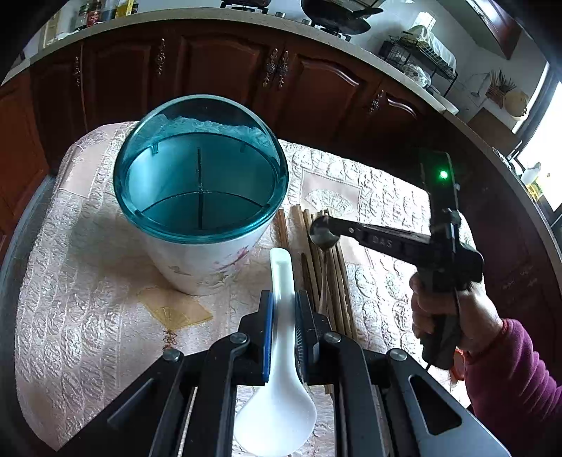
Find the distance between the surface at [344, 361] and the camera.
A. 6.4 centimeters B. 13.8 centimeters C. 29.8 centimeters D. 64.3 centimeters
A. 6.4 centimeters
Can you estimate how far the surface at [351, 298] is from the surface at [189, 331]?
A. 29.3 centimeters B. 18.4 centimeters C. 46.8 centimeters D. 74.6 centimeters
B. 18.4 centimeters
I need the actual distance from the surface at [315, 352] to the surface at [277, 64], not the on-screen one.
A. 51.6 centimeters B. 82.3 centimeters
B. 82.3 centimeters
